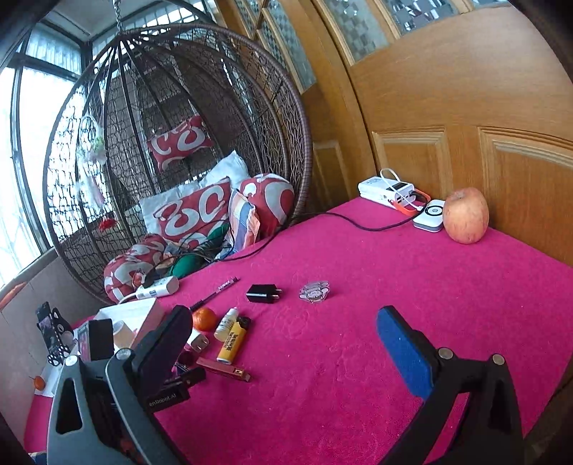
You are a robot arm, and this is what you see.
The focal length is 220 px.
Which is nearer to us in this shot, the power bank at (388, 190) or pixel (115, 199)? The power bank at (388, 190).
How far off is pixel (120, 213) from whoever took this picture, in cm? Approx. 81.5 cm.
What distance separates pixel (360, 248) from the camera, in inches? Approx. 14.8 in.
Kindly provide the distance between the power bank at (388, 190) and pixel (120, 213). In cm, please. Approx. 105.9 cm.
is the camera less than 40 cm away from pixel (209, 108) No.
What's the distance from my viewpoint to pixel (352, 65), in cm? Approx. 41.2 cm.
